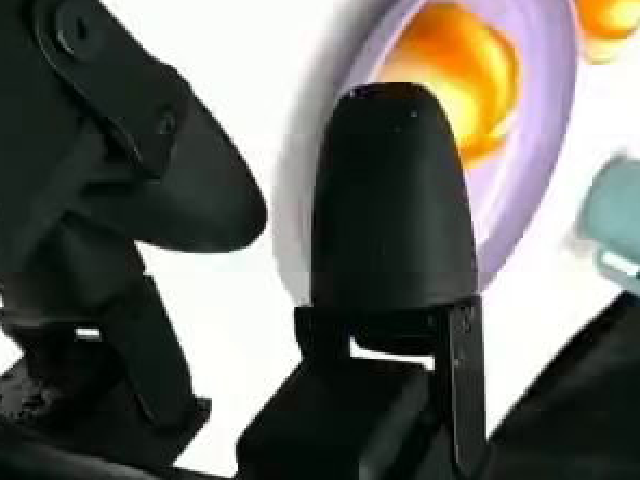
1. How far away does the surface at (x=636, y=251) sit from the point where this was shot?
Approximately 0.581 meters.
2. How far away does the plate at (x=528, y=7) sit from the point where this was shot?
Approximately 0.422 meters.
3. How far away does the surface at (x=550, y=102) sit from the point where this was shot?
Approximately 0.462 meters.
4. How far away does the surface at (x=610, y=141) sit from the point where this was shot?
Approximately 0.589 meters.
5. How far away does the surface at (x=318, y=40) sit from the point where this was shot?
Approximately 0.341 meters.
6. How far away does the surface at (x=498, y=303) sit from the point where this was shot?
Approximately 0.557 meters.
